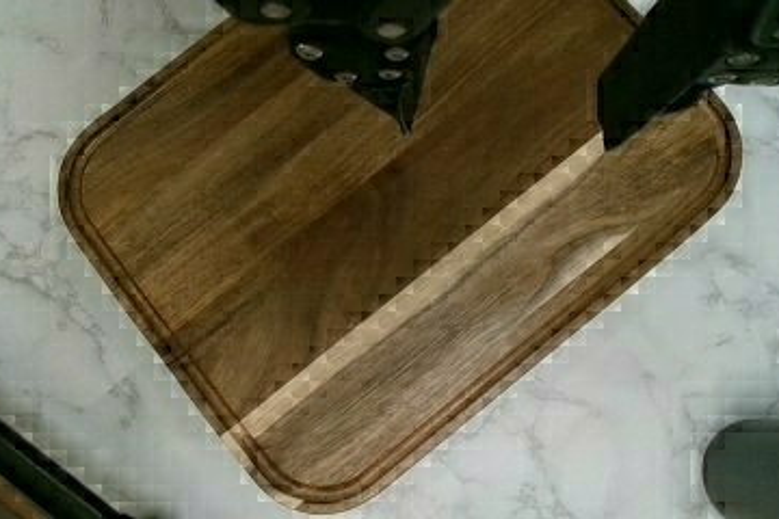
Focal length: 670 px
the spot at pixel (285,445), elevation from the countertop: 15 mm
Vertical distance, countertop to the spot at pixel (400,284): 16 mm
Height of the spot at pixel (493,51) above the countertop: 15 mm
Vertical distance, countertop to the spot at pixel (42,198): 0 mm
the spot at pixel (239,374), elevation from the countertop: 15 mm
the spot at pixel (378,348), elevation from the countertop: 16 mm
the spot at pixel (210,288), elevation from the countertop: 15 mm
